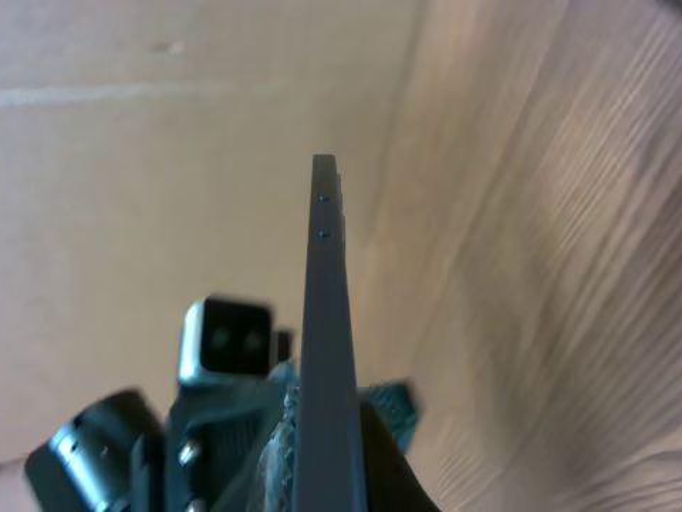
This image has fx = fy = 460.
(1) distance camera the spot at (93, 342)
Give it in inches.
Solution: 23.8 inches.
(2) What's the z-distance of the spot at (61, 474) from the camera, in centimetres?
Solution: 23.7 centimetres.
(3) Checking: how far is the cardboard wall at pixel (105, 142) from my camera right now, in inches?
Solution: 16.4 inches.
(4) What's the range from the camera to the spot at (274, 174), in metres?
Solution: 0.510 metres.
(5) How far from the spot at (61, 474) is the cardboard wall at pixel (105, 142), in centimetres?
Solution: 28.9 centimetres.
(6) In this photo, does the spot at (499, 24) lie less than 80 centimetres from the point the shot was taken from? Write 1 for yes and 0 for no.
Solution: 1
